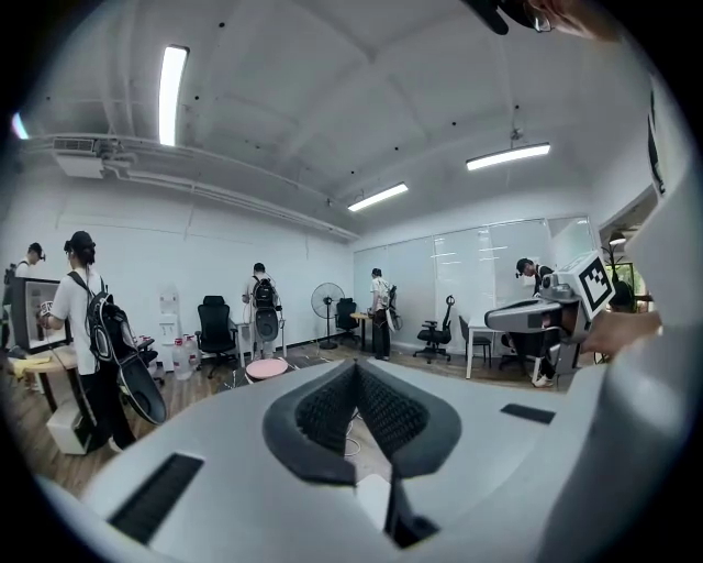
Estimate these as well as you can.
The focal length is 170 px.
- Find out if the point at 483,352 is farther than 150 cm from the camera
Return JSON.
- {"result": true}
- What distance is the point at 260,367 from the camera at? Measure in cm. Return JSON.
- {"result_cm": 84.8}
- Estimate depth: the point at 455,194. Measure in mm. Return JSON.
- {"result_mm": 2833}
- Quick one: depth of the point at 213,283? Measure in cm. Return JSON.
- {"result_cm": 227.0}
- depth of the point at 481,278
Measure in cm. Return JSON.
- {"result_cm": 252.5}
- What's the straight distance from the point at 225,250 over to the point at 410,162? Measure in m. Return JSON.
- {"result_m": 3.568}
